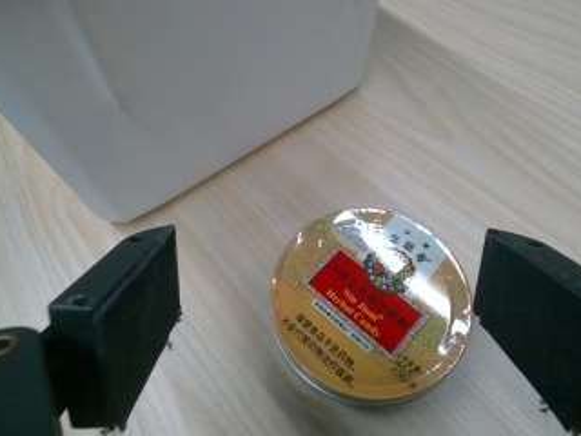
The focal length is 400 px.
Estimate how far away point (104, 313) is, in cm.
6.4
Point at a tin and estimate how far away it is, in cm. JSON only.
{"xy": [369, 293], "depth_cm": 13.6}
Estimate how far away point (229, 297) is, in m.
0.162
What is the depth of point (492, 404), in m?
0.139
